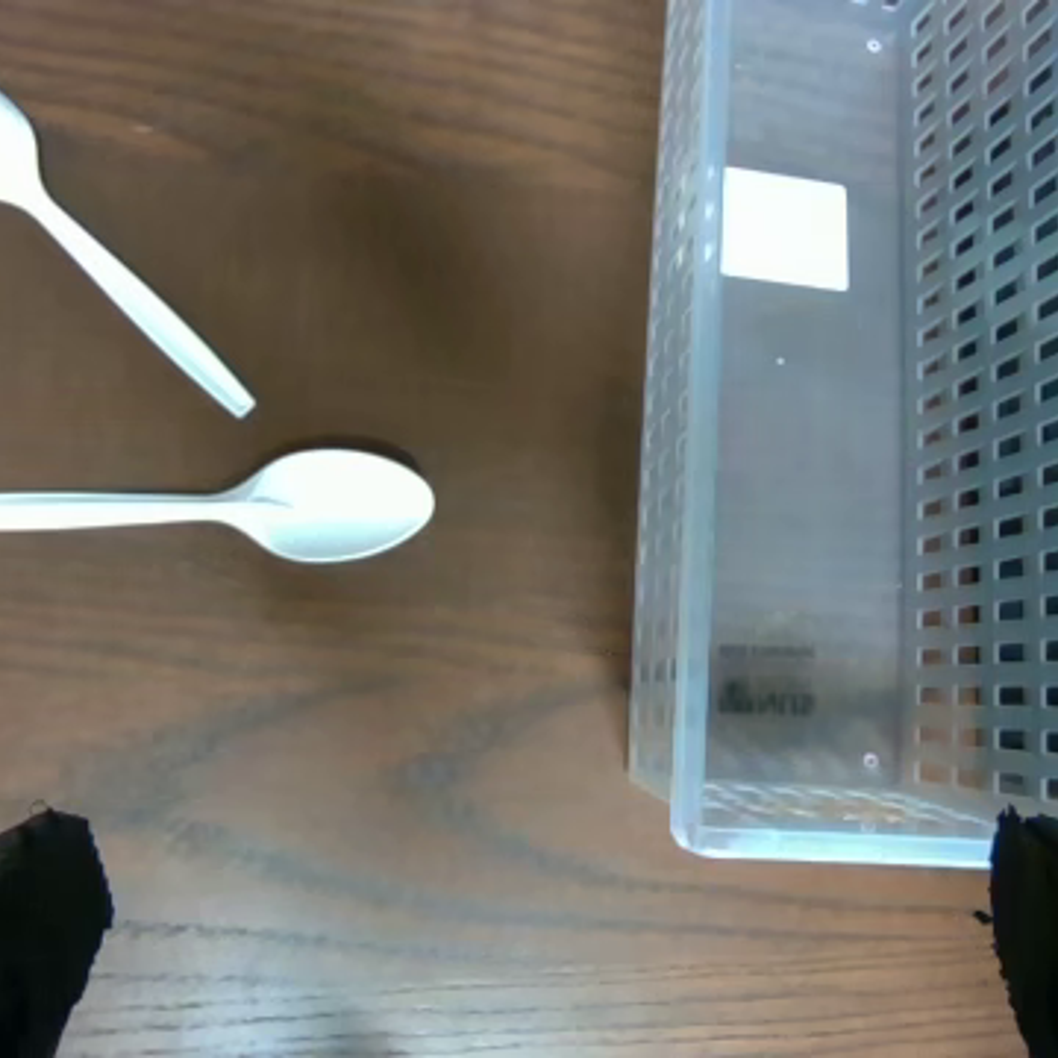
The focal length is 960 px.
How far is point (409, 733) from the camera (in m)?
0.314
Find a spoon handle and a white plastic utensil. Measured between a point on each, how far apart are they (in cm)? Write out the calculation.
Spoon handle: pixel (154, 318), depth ≈ 31.8 cm
White plastic utensil: pixel (336, 504), depth ≈ 31.4 cm
Gap in the image plane ≈ 8.8 cm
Depth gap = 31.8 - 31.4 = 0.4 cm
Straight-line distance = sqrt(gap in the image plane^2 + depth gap^2) = sqrt(8.8^2 + 0.4^2) = 8.8 cm
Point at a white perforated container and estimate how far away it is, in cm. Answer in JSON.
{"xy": [877, 674], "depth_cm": 34.8}
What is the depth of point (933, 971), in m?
0.335
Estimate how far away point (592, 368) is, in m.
0.348
